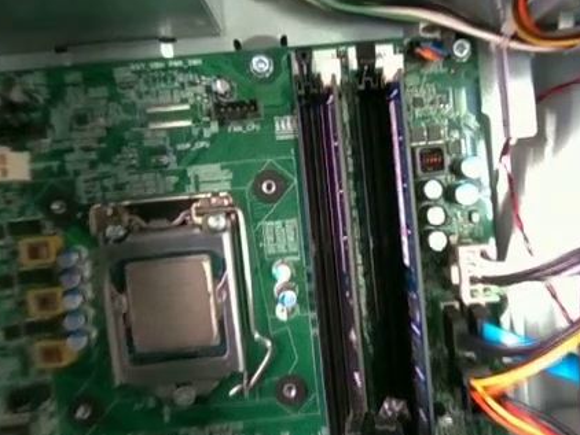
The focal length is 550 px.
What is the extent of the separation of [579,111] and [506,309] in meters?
0.085

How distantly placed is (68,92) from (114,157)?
0.092 feet

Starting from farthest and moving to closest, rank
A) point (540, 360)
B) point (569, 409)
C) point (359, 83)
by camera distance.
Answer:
point (569, 409) → point (359, 83) → point (540, 360)

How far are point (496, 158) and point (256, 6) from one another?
0.108m

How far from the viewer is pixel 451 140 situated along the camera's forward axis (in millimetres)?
194

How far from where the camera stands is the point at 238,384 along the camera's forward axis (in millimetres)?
199

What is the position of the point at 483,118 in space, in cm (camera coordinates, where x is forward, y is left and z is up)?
(19.5, -7.1, 3.6)

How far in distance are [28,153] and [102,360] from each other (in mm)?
78

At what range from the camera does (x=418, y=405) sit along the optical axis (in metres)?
0.184

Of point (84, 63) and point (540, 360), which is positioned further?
point (84, 63)

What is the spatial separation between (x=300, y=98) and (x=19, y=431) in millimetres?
157

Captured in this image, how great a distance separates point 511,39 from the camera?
0.590 ft

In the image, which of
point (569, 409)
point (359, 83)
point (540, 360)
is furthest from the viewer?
point (569, 409)

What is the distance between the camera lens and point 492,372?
17.3 centimetres

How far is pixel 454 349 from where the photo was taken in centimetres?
17.8

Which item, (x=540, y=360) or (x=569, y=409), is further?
(x=569, y=409)

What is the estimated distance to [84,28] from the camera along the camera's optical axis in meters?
0.189

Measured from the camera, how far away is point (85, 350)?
7.92 inches

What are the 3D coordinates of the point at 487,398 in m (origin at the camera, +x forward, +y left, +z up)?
(0.167, -0.063, -0.058)

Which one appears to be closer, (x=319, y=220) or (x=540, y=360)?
(x=540, y=360)

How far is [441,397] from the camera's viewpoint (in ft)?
0.649

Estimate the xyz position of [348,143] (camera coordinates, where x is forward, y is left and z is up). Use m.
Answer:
(0.189, -0.021, 0.026)

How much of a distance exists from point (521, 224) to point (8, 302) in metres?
0.191
